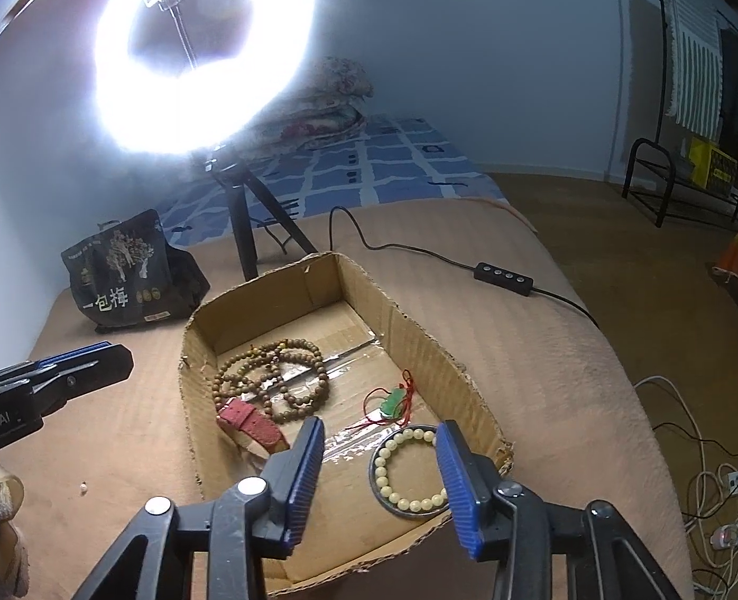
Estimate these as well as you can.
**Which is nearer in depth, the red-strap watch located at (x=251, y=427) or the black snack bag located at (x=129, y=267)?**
red-strap watch

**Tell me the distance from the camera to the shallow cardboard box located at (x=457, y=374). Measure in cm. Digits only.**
19.8

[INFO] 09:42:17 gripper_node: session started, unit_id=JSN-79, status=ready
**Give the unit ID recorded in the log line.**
JSN-79

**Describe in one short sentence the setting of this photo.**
It is a bedroom, with a bed covered by a light brown blanket.

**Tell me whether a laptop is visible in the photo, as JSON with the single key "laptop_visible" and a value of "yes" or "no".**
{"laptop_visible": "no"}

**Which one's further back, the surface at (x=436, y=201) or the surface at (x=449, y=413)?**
surface at (x=436, y=201)

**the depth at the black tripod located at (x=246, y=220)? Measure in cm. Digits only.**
33.6

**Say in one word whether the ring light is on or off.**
On

